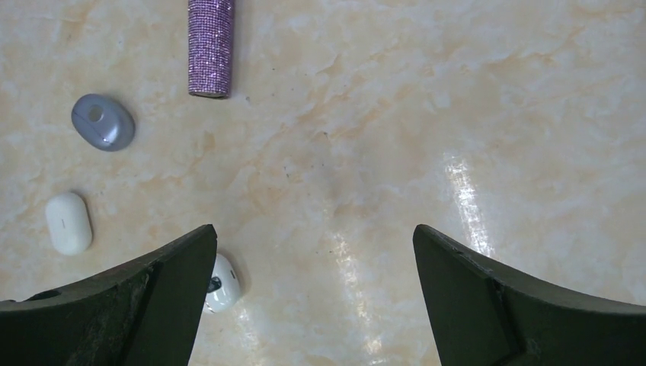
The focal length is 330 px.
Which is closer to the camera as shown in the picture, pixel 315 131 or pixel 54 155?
pixel 315 131

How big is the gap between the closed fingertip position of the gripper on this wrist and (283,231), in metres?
0.170

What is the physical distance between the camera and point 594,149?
262 millimetres

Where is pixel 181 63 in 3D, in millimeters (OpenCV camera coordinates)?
(-143, -123, 331)

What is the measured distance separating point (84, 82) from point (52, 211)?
0.141 meters

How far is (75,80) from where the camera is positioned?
14.01 inches

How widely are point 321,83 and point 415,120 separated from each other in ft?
0.302

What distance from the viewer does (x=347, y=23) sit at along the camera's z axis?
0.297 metres

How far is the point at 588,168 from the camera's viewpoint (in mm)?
263

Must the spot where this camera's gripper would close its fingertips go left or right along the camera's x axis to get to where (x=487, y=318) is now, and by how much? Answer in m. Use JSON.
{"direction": "right", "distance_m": 0.046}

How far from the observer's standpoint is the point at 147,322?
88 mm

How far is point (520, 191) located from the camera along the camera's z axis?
0.896 feet

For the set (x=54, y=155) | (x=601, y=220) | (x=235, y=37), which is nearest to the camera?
(x=601, y=220)

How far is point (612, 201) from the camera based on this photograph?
0.260 m

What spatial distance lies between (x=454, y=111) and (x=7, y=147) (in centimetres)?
48.7

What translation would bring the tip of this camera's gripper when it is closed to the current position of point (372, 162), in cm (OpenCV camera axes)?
(4.8, -4.1, 14.7)

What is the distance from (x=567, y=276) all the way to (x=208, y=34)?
0.367 meters

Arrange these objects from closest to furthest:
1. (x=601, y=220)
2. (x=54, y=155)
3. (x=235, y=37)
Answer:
1. (x=601, y=220)
2. (x=235, y=37)
3. (x=54, y=155)

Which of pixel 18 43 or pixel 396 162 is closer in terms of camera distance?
pixel 396 162

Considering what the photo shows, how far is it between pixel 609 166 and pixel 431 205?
5.53 inches

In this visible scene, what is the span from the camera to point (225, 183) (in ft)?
1.065

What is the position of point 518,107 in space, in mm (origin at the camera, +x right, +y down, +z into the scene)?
(162, -64, 272)

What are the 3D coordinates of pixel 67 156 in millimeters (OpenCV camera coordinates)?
(-283, -32, 360)

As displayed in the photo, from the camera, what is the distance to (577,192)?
0.265 meters

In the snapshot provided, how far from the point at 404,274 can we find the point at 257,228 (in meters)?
0.144

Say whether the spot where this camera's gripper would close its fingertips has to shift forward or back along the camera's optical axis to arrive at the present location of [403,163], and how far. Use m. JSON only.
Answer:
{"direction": "forward", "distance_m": 0.142}
